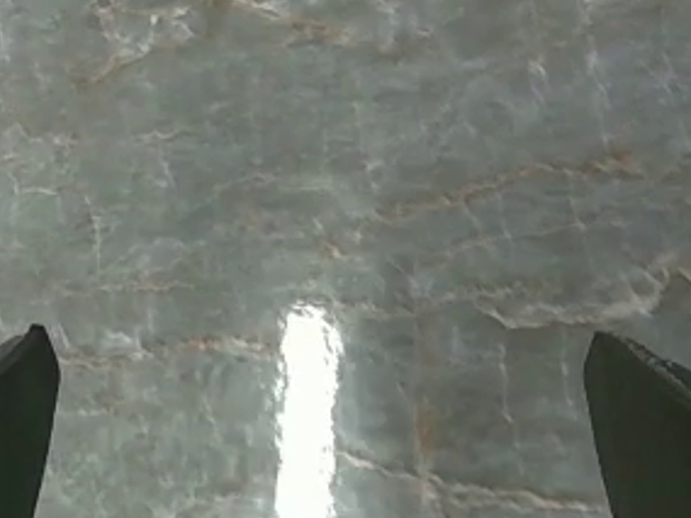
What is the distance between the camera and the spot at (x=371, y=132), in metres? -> 0.225 metres
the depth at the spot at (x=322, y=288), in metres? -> 0.226 metres
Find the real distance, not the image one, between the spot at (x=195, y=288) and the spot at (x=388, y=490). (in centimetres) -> 6.8 centimetres
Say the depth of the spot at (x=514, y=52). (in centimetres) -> 21.7 centimetres
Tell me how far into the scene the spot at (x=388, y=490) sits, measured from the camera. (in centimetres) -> 21.7 centimetres
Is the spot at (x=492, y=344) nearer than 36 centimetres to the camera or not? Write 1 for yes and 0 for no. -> 1
